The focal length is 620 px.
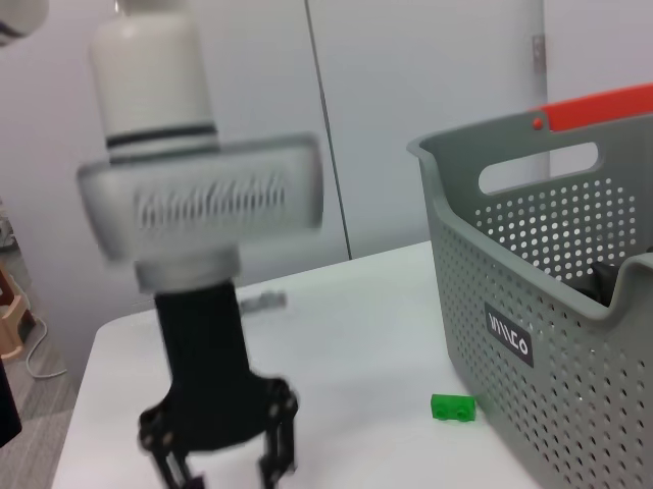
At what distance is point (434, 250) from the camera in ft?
1.531

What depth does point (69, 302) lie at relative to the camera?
0.783 m

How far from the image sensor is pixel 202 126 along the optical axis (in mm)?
316

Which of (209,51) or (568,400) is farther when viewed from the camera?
(209,51)

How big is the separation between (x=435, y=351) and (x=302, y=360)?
4.81 inches

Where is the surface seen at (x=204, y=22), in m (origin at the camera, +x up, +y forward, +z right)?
(0.241, 0.665, -0.137)

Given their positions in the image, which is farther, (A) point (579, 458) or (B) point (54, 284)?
(B) point (54, 284)

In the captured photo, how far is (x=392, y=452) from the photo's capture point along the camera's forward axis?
438mm

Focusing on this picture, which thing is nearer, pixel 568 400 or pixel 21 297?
pixel 568 400

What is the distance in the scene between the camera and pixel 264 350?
1.975 ft

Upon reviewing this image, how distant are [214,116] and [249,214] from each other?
0.435 metres

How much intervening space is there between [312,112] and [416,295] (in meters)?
0.247

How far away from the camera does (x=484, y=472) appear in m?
0.407

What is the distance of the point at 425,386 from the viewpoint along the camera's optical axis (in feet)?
1.641

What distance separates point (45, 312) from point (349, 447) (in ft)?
1.667

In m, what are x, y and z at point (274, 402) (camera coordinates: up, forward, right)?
(-0.088, 0.354, -0.033)

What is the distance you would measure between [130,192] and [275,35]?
444 mm

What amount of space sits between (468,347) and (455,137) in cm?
16.4

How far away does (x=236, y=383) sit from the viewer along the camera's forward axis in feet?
1.124

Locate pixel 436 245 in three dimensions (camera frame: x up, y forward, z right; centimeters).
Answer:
(0.3, 45.7, 7.7)

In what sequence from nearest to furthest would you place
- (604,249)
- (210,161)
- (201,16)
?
(210,161)
(604,249)
(201,16)

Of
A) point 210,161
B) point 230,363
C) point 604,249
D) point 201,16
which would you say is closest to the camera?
point 210,161

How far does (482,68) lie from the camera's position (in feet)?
2.356
